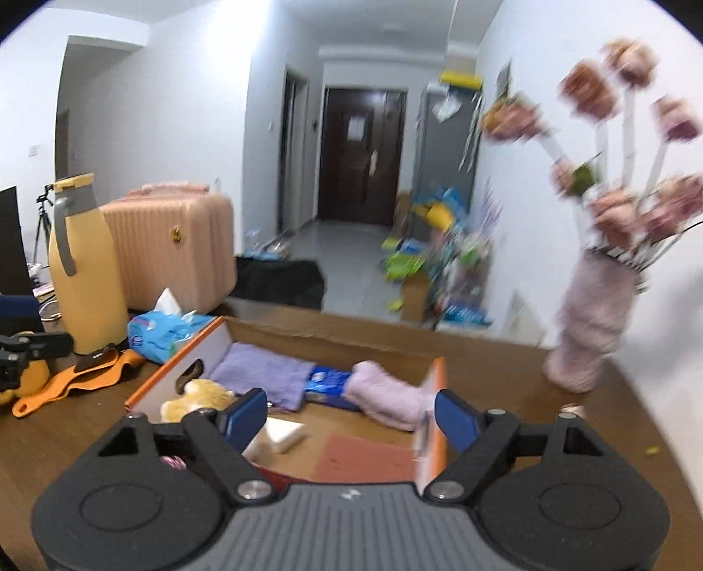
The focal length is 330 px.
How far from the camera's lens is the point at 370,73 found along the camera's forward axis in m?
3.553

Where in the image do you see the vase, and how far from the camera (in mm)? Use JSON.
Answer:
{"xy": [589, 325], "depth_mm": 415}

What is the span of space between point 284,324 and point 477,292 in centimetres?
167.2

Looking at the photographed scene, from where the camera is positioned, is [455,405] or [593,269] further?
[593,269]

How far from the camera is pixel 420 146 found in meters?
2.532

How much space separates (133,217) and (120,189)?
3191 mm

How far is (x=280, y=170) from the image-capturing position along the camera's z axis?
3320 mm

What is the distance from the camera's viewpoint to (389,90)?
11.949 ft

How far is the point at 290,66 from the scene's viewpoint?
2.698m

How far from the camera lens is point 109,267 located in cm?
43.9

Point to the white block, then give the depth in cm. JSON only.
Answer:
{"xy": [281, 432], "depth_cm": 34.8}

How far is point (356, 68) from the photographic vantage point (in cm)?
353.3

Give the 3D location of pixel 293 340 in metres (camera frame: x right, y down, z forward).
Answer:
(-0.083, 0.032, 0.456)

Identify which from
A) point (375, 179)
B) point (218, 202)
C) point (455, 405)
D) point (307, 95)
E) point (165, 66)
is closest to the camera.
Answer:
point (455, 405)

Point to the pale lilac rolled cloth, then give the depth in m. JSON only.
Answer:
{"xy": [386, 395], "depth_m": 0.383}

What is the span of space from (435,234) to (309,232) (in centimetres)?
206.2

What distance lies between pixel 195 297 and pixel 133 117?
3230 millimetres

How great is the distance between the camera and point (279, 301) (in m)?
1.259

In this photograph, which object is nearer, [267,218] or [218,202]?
[218,202]

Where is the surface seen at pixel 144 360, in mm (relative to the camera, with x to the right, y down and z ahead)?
(-340, 71, 456)

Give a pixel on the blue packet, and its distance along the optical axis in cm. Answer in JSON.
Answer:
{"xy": [327, 380], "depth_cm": 42.8}

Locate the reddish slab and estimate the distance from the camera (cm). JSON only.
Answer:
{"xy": [365, 456], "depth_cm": 31.1}
